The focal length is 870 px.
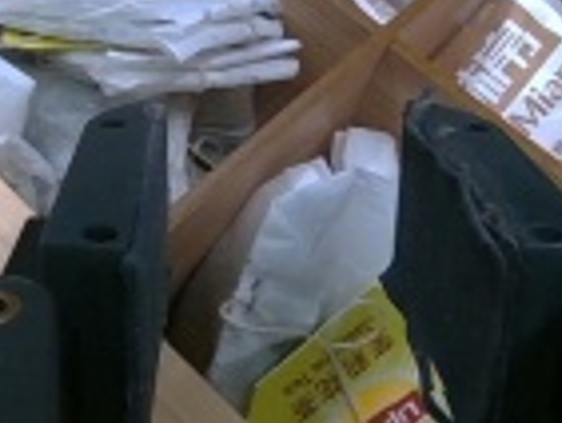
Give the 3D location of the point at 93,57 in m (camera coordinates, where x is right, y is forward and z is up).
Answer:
(-0.032, 0.144, 0.026)

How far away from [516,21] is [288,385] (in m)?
0.097

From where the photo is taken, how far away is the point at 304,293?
5.46 inches

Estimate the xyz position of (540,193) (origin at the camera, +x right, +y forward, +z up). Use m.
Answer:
(0.024, 0.083, 0.002)

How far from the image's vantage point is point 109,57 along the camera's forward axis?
13.7 cm

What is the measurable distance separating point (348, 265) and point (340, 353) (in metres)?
0.018

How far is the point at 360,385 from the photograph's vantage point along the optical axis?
126 millimetres

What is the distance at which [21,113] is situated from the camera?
0.431 ft

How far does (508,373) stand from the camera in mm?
79

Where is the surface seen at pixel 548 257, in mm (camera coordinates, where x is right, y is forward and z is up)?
(22, 75, -4)

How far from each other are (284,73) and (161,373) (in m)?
0.065

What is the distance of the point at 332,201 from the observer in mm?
140

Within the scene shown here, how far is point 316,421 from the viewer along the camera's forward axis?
0.416 feet

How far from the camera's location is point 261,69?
154mm

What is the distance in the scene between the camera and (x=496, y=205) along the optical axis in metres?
0.081

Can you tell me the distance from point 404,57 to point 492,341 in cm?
8.2

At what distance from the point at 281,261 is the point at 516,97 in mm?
72

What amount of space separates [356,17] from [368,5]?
3.2cm
